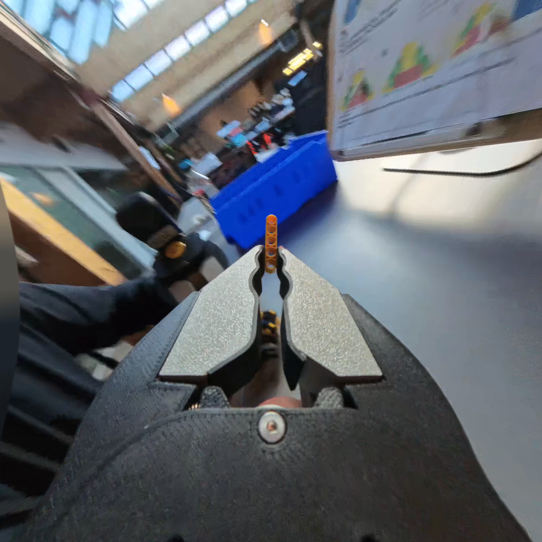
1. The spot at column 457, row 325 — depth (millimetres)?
About 174 millimetres
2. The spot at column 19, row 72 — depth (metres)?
About 3.162 metres
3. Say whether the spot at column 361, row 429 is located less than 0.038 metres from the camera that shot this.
No
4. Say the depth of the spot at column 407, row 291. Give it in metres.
About 0.217 metres
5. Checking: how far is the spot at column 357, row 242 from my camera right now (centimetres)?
About 30.9 centimetres
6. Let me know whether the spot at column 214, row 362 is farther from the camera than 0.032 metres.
Yes
